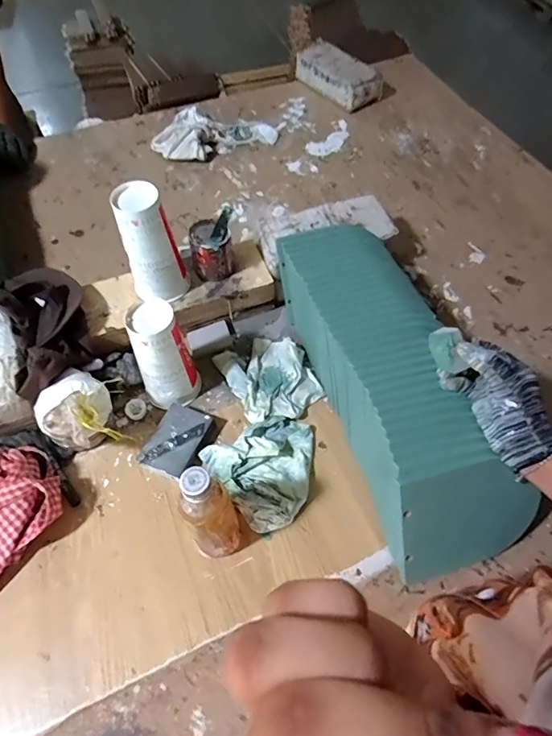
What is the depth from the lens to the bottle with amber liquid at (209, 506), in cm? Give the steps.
Edges: (188, 468), (229, 555)
Physical size across the view ≈ 10.6 cm
Size in pixels = √((229 − 188)² + (555 − 468)²) = 96 px
Focal length ≈ 450 px
Depth = focal length × physical size ÷ size in pixels = 450 × 10.6 ÷ 96 = 49.7 cm
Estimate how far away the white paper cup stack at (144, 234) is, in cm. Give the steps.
Edges: (133, 181), (169, 302)
Physical size across the view ≈ 18.3 cm
Size in pixels = √((169 − 133)² + (302 − 181)²) = 126 px
Depth = focal length × physical size ÷ size in pixels = 450 × 18.3 ÷ 126 = 65.4 cm
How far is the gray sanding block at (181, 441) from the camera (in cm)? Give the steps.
Edges: (194, 409), (158, 471)
Physical size across the view ≈ 10.2 cm
Size in pixels = √((194 − 158)² + (471 − 409)²) = 72 px
Depth = focal length × physical size ÷ size in pixels = 450 × 10.2 ÷ 72 = 63.8 cm
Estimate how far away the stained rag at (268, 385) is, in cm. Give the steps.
Edges: (255, 338), (296, 419)
Physical size across the view ≈ 14.0 cm
Size in pixels = √((296 − 255)² + (419 − 338)²) = 91 px
Depth = focal length × physical size ÷ size in pixels = 450 × 14.0 ÷ 91 = 69.2 cm
